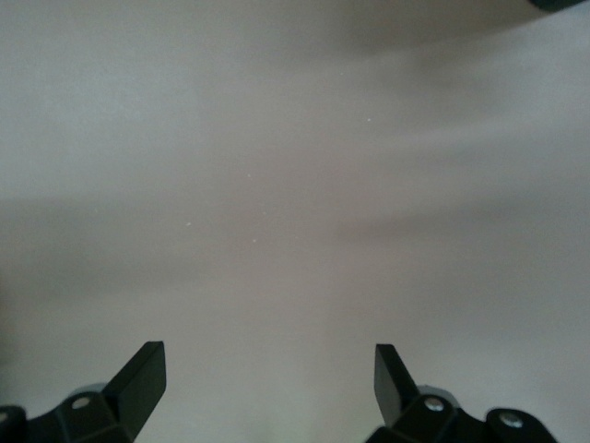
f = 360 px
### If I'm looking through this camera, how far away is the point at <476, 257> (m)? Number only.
0.517

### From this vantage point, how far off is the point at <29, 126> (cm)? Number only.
46.4

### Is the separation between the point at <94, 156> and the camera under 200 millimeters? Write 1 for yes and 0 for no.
0

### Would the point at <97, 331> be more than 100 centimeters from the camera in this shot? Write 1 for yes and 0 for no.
0

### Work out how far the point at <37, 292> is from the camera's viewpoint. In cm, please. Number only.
53.6

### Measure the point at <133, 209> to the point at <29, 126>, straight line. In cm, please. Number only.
16.5

